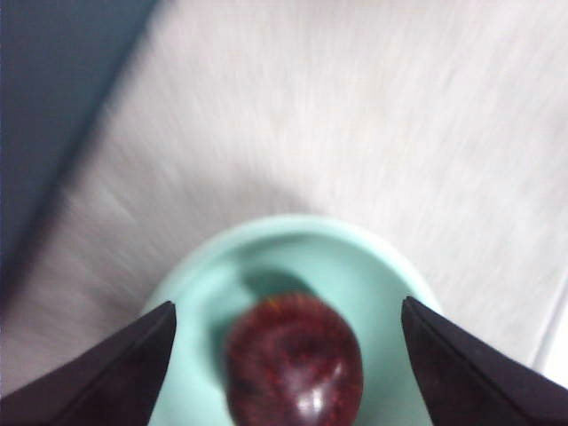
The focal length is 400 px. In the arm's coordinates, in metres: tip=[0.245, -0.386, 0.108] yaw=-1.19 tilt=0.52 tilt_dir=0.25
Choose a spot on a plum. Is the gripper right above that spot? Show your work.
Plum: pixel (295, 364)
Spot straight below the gripper: (286, 302)
Error right in the picture: about 0.002 m
Error up in the picture: about -0.021 m
Picture right, in the arm's axes = (cos(yaw), sin(yaw)) = (cos(-1.19), sin(-1.19)) = (0.372, -0.928)
Picture up, in the arm's axes = (-sin(yaw), cos(yaw)) = (0.928, 0.372)
Move = error right * picture right + error up * picture up = 0.002 * (0.372, -0.928) + (-0.021) * (0.928, 0.372) = (-0.019, -0.010) m
Target = tip + move = (0.245, -0.386) + (-0.019, -0.010) = (0.226, -0.396) m
Length of the move = sqrt((-0.019)^2 + (-0.010)^2) = 0.021 m
Lined up (within 0.02 m)? 0.021 >= 0.02, so no
